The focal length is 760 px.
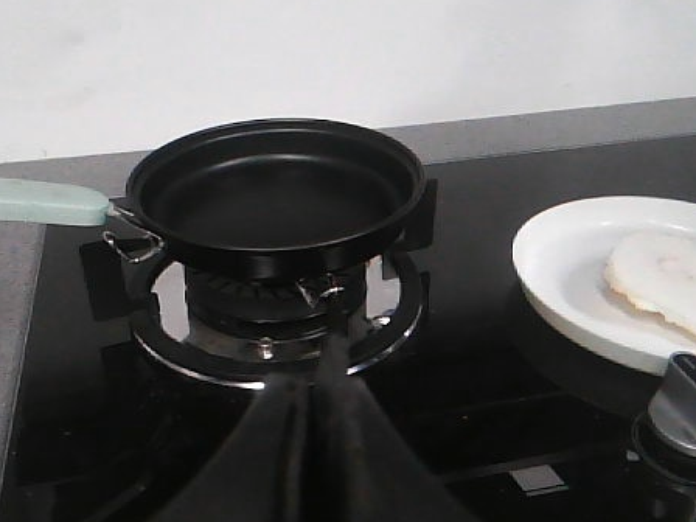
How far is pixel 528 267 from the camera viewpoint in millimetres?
480

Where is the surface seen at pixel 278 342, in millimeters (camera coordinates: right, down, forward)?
(-38, 45, 416)

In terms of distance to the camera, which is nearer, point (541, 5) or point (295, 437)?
point (295, 437)

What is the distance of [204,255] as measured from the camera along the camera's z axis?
36.8 centimetres

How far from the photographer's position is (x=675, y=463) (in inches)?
14.25

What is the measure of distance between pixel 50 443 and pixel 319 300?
0.15 meters

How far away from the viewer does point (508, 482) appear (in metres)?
0.35

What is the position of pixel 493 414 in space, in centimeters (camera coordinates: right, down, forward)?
(7.3, 7.7, 38.9)

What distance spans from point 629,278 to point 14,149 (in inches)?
20.04

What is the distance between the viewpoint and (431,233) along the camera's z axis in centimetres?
49.9

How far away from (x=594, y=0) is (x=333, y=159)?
0.38 meters

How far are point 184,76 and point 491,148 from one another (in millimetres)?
282

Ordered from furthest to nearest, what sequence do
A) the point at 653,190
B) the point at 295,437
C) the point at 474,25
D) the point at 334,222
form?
the point at 474,25 > the point at 653,190 > the point at 334,222 > the point at 295,437

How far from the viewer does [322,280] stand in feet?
1.27

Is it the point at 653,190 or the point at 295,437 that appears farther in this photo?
the point at 653,190

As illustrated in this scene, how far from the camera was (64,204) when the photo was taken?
1.160 ft

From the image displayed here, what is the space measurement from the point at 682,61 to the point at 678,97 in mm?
38

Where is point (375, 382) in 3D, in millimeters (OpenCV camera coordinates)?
(14, 65, 406)

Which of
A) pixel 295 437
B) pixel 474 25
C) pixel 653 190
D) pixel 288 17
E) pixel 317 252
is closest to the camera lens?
pixel 295 437

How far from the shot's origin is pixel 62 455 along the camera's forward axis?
0.36 meters

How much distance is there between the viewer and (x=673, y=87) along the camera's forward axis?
805mm

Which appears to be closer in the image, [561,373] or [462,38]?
[561,373]

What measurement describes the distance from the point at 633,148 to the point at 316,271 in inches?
16.76
